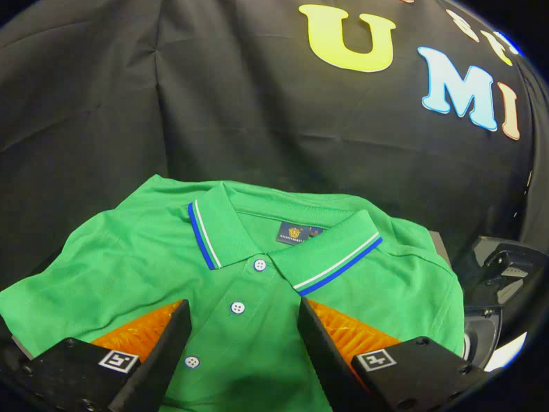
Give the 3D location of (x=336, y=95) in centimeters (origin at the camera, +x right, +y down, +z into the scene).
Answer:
(21.0, -40.7, 63.9)

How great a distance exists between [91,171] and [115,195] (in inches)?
5.74

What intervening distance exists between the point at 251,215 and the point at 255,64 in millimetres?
651

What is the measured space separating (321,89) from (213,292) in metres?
0.725

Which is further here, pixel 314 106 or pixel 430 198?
pixel 430 198

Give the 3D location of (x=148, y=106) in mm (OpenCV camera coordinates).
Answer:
(-403, -388, 608)

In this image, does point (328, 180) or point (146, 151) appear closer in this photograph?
point (146, 151)

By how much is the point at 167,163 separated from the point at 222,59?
494mm

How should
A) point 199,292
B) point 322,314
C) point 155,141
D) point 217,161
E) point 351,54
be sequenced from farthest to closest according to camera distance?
point 217,161 → point 155,141 → point 351,54 → point 199,292 → point 322,314

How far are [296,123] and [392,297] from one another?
69.0 centimetres

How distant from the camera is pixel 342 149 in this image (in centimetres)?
73.8

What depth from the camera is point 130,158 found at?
63.7 cm

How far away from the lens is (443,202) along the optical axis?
737 mm

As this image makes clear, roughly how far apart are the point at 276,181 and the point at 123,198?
568 mm

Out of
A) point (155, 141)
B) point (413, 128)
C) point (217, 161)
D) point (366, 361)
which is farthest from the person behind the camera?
point (217, 161)

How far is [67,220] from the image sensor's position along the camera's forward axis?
480 mm

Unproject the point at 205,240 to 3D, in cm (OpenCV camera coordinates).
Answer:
(-6.2, 3.6, 19.6)

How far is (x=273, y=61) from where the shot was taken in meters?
0.592

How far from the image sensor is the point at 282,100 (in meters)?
0.675

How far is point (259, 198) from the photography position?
0.827 ft

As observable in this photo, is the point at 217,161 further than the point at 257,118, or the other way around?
the point at 217,161

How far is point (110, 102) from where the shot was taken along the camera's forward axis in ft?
1.554

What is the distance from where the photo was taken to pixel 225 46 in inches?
21.60
